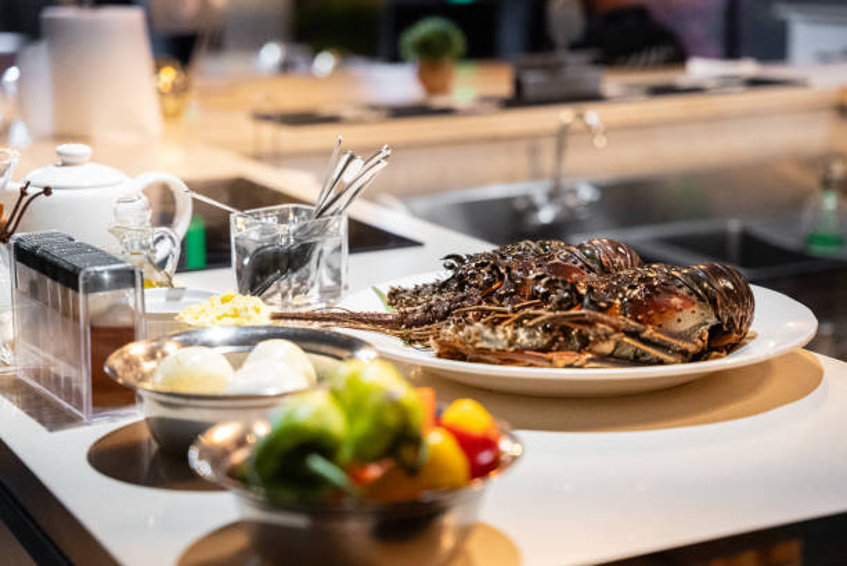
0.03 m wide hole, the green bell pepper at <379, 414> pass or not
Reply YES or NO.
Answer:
NO
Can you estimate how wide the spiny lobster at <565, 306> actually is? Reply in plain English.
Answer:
Looks like 0.10 m.
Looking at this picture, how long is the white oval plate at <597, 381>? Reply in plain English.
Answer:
Roughly 0.37 m at its longest.
